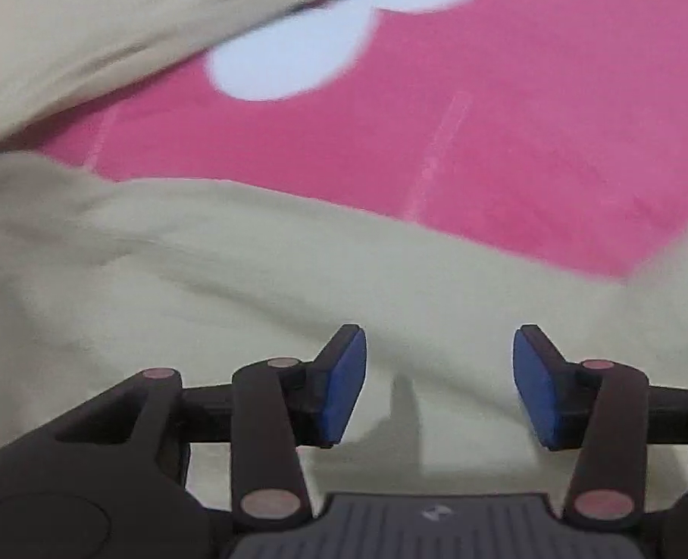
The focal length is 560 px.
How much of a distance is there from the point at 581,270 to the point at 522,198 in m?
0.040

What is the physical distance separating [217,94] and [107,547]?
27.2 centimetres

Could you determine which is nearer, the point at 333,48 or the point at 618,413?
the point at 618,413

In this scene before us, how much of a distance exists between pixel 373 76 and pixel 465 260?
0.359 feet

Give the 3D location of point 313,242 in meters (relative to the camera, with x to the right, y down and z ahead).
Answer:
(-0.013, -0.015, 0.231)

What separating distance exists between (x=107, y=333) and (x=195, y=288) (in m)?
0.055

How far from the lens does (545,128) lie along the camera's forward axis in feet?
0.760

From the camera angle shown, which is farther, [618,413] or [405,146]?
[405,146]

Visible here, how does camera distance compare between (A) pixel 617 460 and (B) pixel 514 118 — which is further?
(B) pixel 514 118

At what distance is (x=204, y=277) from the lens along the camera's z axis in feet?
0.805

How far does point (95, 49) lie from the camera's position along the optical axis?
31.5 cm

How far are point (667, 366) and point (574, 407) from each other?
0.119m

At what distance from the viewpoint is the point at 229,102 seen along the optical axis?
11.25 inches

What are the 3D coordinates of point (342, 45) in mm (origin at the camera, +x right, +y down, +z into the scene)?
(-3, -120, 274)

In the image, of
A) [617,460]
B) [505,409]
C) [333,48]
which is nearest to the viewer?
[617,460]

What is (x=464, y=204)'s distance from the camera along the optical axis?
0.756ft

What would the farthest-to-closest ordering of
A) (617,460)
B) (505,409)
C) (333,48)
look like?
(333,48) → (505,409) → (617,460)

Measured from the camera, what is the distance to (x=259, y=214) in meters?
0.241

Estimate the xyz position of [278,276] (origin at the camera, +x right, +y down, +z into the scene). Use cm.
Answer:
(-2.7, -0.1, 23.3)

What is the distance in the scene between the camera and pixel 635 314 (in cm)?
19.4

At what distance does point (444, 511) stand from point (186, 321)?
0.660ft

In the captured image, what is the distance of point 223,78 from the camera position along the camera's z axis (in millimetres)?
293

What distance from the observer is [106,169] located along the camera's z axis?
0.303m
